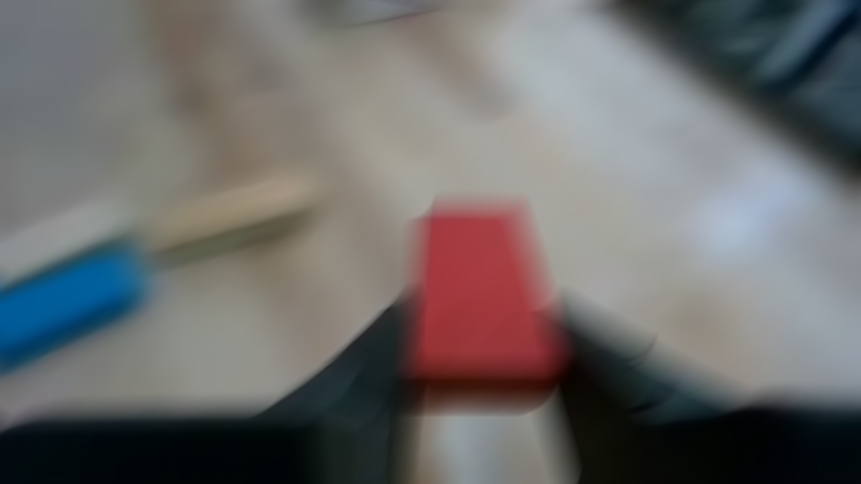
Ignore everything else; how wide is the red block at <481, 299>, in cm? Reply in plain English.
In reality, the red block at <481, 299> is 3.0 cm wide.
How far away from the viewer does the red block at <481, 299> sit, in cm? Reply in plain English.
The red block at <481, 299> sits 9.8 cm from the camera.
